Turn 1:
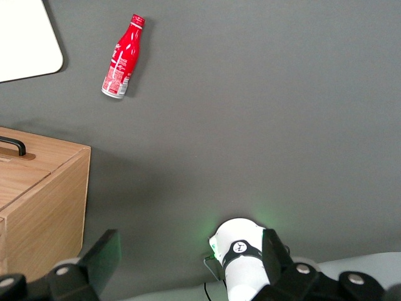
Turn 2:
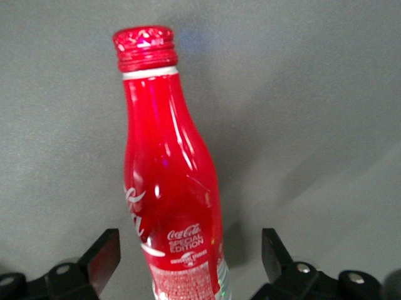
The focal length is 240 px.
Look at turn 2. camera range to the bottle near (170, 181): 113 millimeters
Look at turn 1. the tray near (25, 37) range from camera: 555 millimeters
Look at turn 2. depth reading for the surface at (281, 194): 177 millimeters
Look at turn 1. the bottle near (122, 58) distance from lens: 531 millimeters
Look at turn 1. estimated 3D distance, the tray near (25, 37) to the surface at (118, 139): 311 millimeters
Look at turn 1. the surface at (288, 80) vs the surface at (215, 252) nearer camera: the surface at (288, 80)
